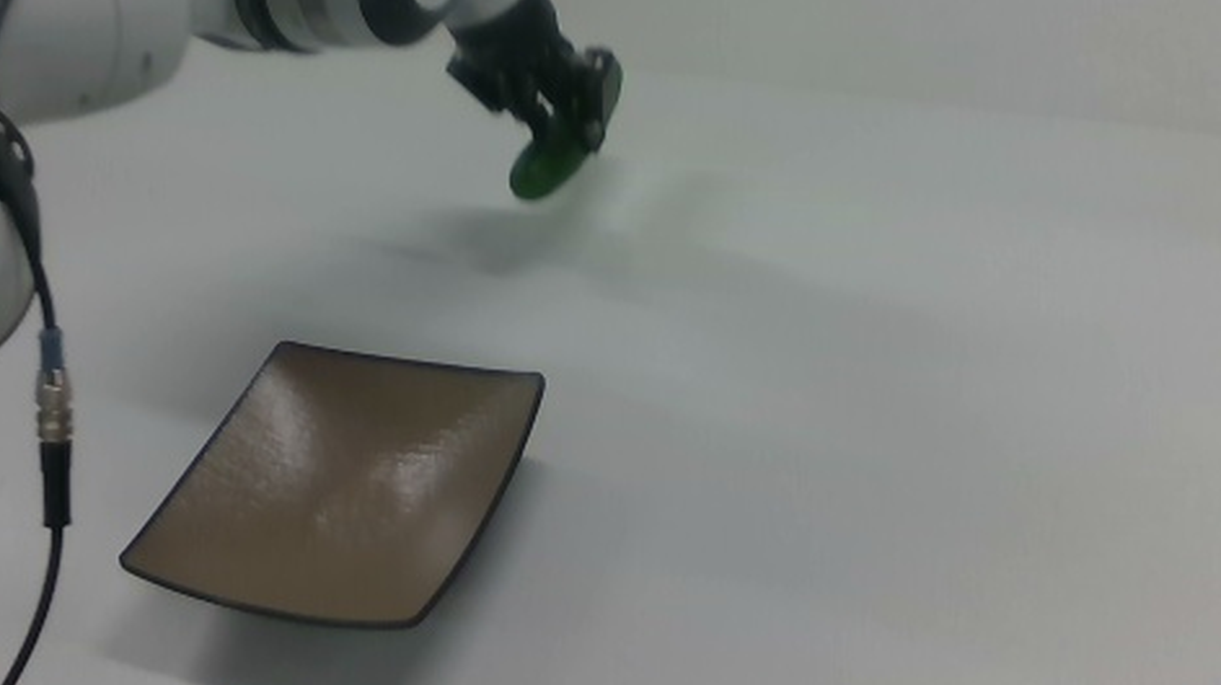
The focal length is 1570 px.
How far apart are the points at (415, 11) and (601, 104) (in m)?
0.228
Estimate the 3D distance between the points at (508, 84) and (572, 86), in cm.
4.8
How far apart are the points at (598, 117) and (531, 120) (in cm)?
7.2
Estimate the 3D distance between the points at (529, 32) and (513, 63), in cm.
2.6
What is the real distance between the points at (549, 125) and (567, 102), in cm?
7.6
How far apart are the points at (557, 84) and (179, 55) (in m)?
0.403
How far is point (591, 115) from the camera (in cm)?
116.2
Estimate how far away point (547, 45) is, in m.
1.106
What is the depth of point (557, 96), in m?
1.142
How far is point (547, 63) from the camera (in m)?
1.123
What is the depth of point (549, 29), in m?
1.105
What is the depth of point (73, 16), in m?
0.717
